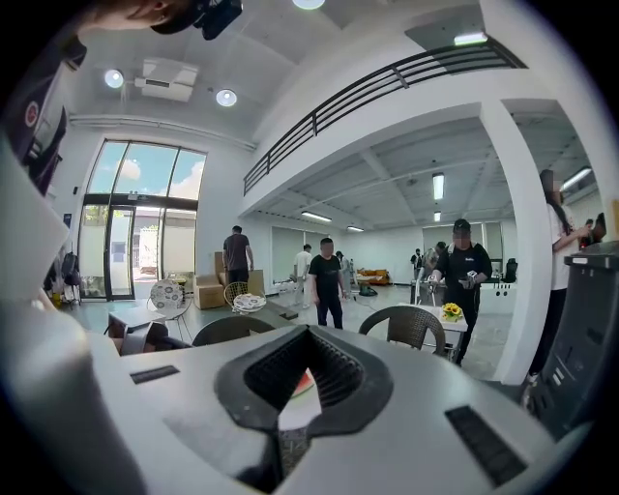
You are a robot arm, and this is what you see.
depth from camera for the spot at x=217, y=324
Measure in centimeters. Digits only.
70.4

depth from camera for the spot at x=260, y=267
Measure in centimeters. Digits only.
439.2

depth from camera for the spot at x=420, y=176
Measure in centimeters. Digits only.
214.3

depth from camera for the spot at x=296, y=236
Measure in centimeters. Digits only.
536.2

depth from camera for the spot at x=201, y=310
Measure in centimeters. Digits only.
242.7

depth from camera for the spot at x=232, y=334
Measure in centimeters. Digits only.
74.9

